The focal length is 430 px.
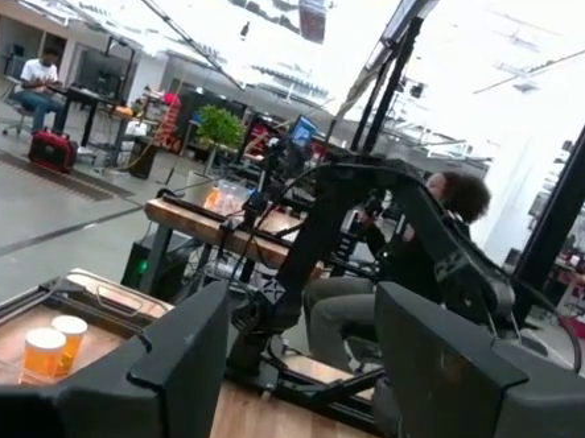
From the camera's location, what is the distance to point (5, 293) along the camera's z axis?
2289 mm

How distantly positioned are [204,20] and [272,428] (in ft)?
17.403

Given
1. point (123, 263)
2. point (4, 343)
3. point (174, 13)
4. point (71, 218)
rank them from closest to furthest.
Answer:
1. point (4, 343)
2. point (123, 263)
3. point (71, 218)
4. point (174, 13)

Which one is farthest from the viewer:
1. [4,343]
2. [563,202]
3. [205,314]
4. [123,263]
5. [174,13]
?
[174,13]

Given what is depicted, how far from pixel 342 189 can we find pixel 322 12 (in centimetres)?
480.6

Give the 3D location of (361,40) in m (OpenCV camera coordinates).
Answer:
(0.769, -2.013, 4.893)

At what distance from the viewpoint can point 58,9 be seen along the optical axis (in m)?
5.191

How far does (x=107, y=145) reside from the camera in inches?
215.73

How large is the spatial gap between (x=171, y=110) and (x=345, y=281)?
4.057 m

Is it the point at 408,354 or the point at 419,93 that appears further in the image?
the point at 419,93

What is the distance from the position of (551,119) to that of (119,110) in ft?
16.201

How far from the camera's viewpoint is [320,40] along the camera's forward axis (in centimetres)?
494.1

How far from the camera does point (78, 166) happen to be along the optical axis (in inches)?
215.95

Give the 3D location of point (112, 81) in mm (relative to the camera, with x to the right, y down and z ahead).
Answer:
(-2234, -1714, 5225)

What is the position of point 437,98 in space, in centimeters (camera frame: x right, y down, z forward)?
(164.7, -137.1, 497.0)

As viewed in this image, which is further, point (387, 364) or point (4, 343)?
point (4, 343)

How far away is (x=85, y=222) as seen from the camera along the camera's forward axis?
383.4 centimetres

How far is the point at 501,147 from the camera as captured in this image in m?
4.922

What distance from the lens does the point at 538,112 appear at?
188.18 inches

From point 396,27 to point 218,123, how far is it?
1.052 meters

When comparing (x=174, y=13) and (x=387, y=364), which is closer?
(x=387, y=364)

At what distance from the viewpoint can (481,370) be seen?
0.215 ft

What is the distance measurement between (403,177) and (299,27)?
190.57 inches
